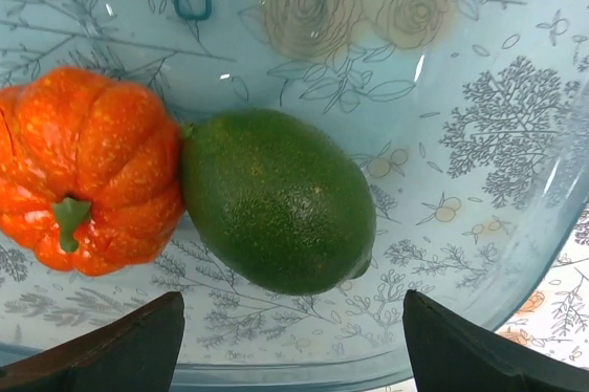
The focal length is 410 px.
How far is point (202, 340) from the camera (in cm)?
26.7
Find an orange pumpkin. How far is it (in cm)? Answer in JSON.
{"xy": [71, 169], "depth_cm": 13.9}
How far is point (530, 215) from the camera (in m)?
0.22
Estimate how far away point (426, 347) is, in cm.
12.2
